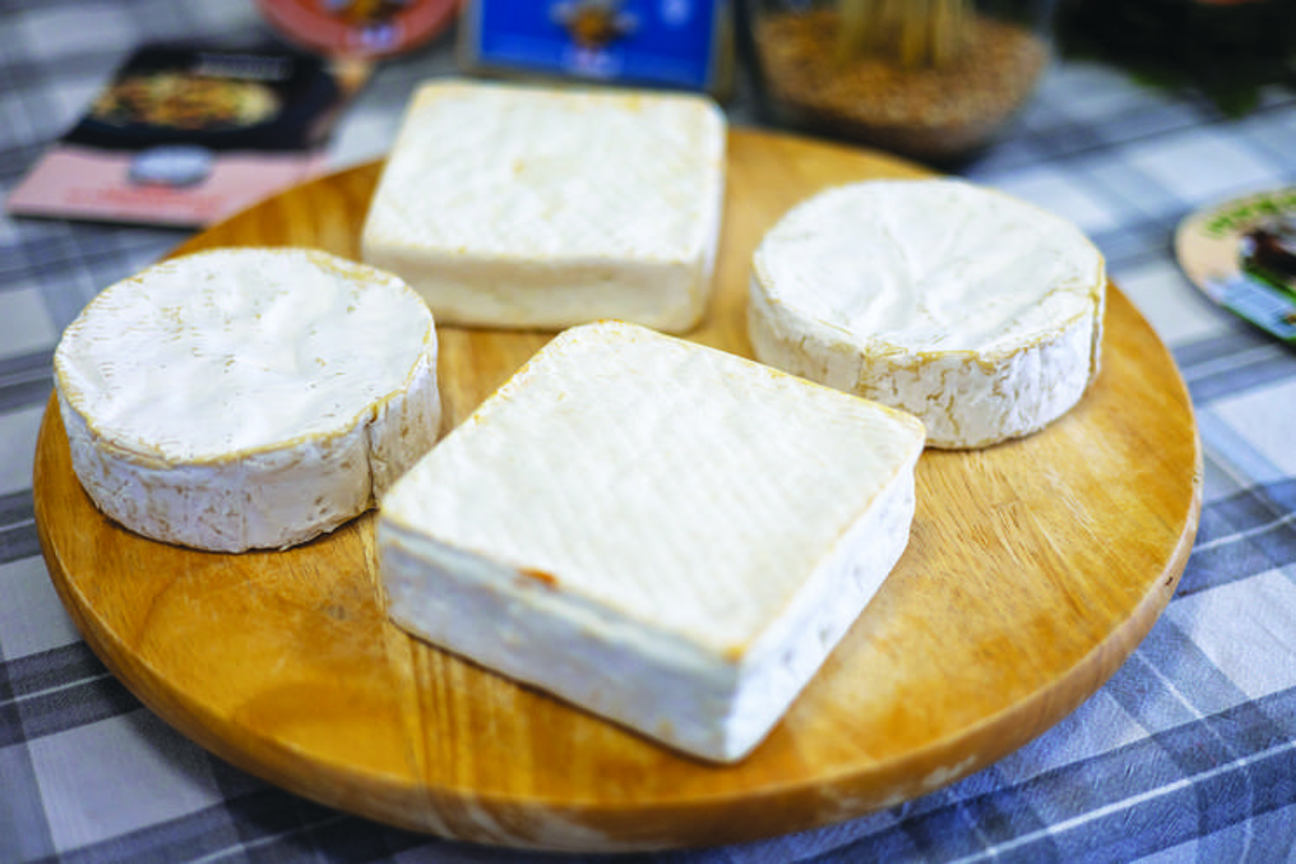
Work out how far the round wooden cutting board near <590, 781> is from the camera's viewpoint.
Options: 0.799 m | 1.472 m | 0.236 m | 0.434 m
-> 0.434 m
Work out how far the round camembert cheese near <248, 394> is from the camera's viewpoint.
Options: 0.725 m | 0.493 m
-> 0.493 m
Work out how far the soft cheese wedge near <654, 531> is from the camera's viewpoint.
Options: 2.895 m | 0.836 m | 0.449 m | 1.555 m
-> 0.449 m
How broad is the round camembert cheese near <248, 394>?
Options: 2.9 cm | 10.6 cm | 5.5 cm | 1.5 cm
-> 10.6 cm
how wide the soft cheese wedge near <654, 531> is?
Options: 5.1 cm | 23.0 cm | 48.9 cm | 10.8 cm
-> 10.8 cm
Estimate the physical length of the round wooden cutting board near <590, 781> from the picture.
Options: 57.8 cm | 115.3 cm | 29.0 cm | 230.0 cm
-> 29.0 cm
